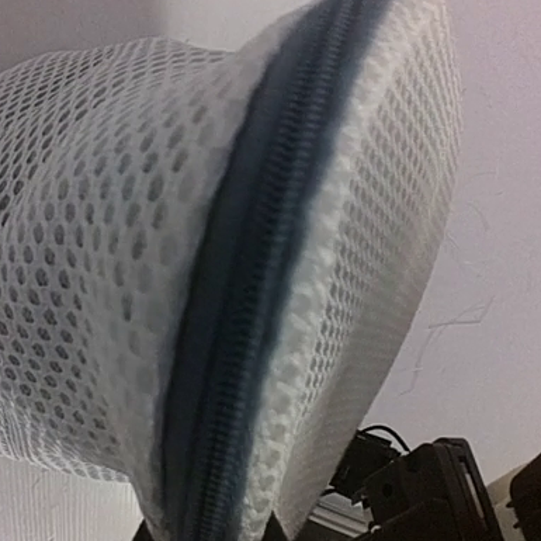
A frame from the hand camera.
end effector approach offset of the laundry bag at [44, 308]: 0.7cm.
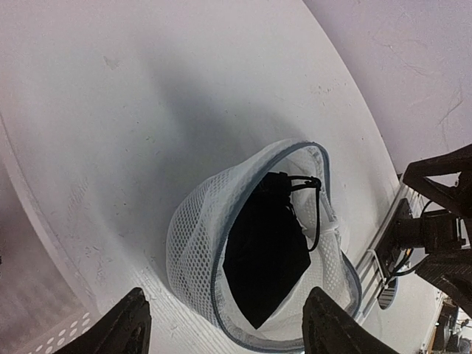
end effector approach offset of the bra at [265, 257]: 9.5cm.
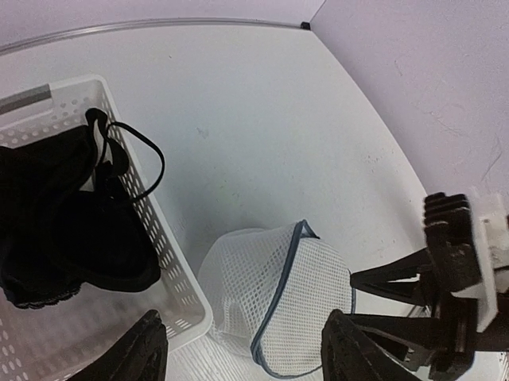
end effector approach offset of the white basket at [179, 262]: 10.6cm.
